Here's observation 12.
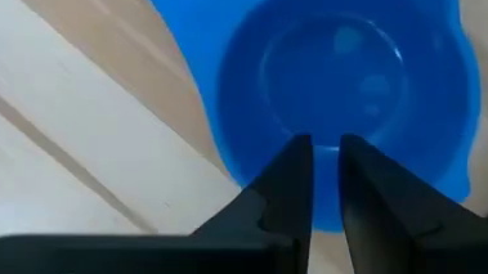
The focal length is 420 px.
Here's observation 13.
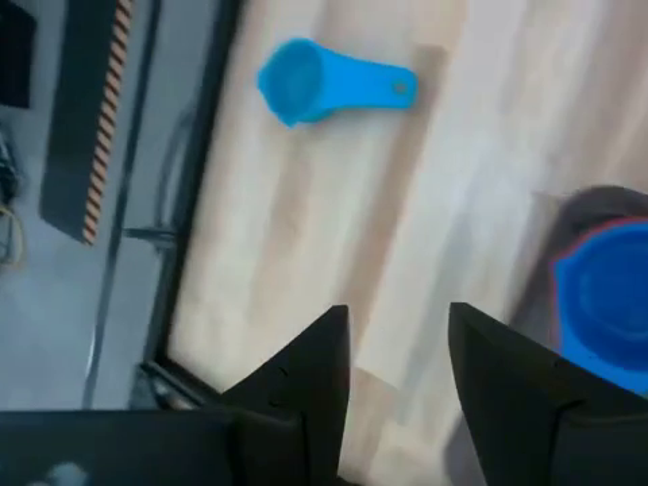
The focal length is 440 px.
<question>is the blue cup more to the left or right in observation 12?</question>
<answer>right</answer>
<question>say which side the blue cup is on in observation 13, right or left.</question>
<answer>right</answer>
